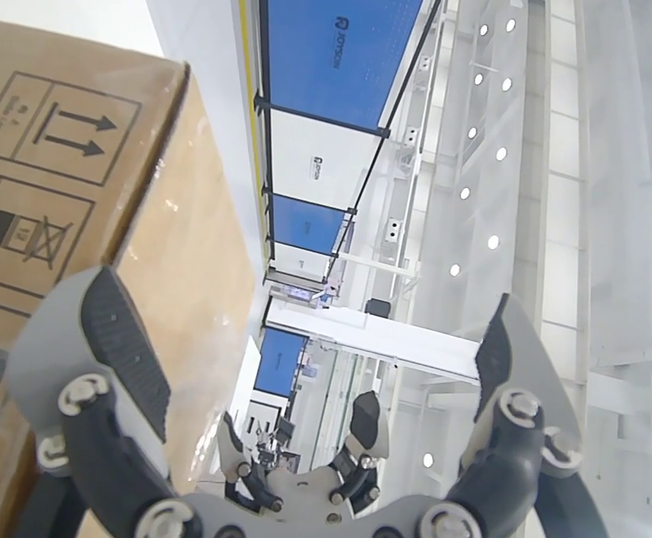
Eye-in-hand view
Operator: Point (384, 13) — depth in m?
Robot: roughly 2.24 m
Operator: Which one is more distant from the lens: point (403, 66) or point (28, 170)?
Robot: point (403, 66)
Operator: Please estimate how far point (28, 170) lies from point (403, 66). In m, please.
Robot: roughly 2.84 m
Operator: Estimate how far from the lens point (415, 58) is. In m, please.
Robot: roughly 2.50 m
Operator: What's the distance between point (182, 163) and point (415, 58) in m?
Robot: roughly 2.78 m
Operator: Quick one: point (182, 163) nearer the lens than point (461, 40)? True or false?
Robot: true
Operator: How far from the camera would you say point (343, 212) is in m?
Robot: roughly 4.21 m
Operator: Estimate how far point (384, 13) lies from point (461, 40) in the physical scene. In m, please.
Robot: roughly 6.15 m
